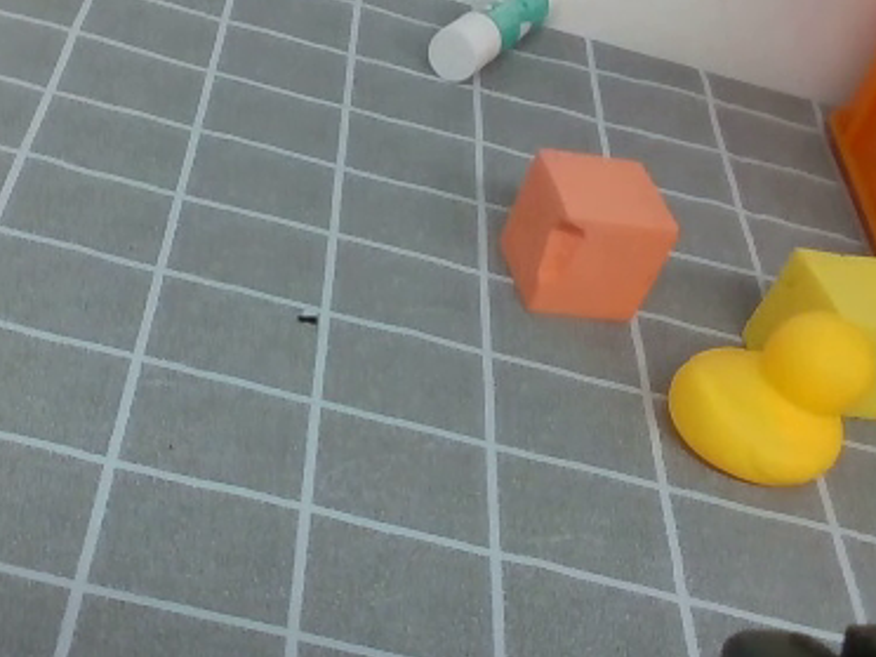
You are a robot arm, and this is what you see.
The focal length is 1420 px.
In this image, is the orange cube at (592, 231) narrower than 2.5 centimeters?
no
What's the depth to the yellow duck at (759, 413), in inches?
15.7 inches
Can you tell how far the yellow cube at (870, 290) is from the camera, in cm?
41.5 centimeters
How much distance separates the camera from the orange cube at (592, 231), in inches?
16.9 inches
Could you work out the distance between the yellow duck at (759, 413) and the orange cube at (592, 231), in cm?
7.3 centimeters
